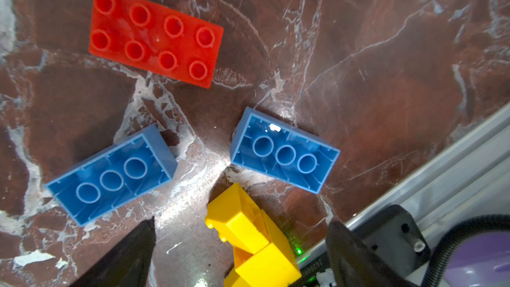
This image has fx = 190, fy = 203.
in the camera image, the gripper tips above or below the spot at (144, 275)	above
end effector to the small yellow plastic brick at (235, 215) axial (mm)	19
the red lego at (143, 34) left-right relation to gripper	left
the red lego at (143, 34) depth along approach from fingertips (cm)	4.5
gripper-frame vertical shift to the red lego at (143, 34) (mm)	81 up
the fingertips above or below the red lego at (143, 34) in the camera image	below
